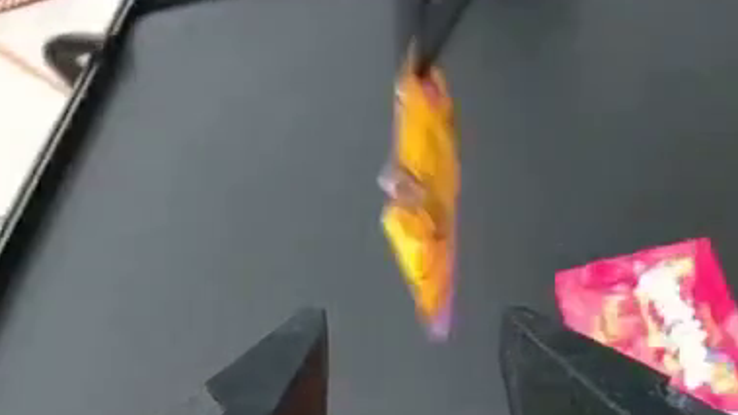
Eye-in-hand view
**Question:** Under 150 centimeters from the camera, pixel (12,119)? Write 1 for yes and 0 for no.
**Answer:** 0

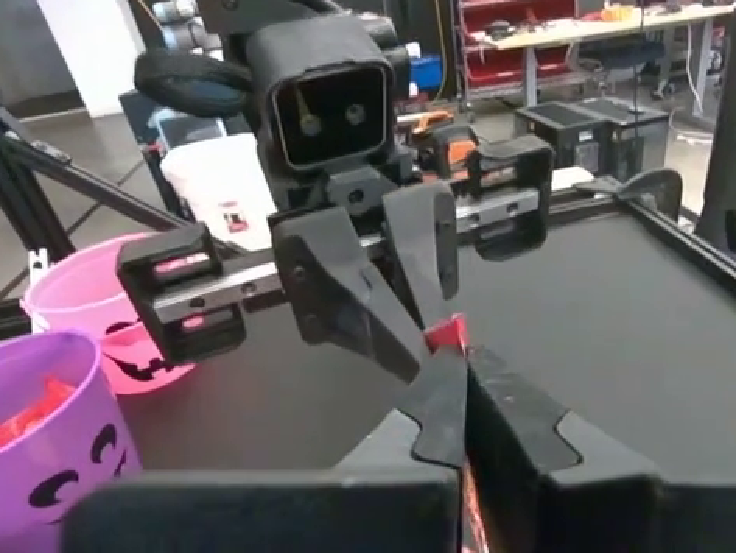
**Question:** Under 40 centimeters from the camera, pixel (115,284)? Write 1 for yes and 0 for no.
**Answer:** 0

